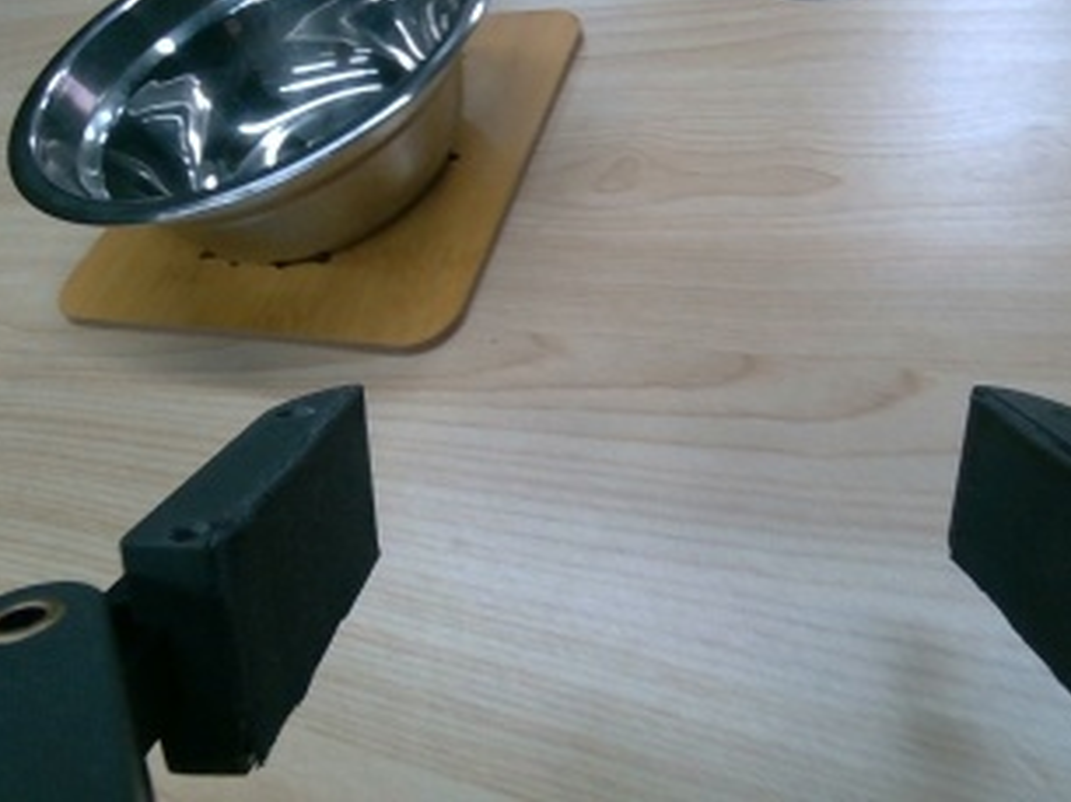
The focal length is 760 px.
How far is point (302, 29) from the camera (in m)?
0.25
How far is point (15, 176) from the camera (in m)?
0.19
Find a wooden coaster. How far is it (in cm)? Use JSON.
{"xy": [383, 299], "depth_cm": 20.1}
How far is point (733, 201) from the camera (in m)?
0.20
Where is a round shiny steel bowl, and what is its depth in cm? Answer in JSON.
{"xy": [239, 113], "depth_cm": 24.3}
